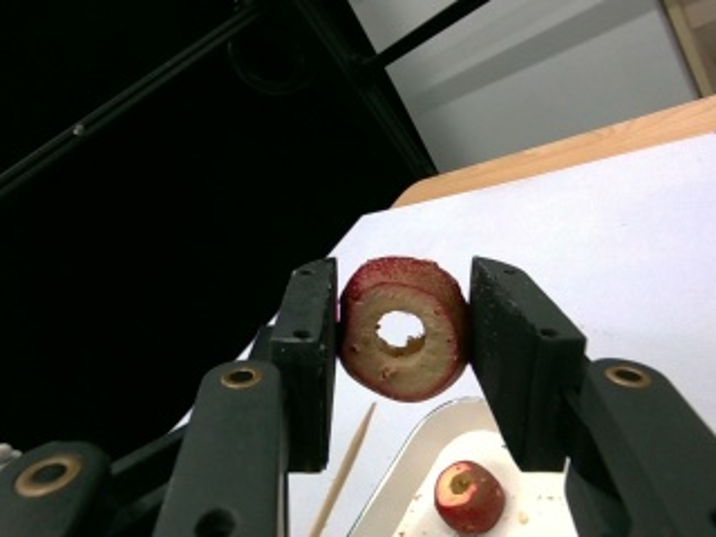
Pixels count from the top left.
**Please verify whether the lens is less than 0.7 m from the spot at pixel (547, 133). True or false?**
False.

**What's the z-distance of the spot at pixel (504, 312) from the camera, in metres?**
0.083 m.

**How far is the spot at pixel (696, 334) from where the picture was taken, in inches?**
8.5 in.

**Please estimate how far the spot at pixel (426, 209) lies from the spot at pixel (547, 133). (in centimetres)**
124.2 cm.

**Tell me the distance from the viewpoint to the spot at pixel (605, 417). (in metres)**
0.061 m.

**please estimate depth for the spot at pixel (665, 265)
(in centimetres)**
25.9 cm.

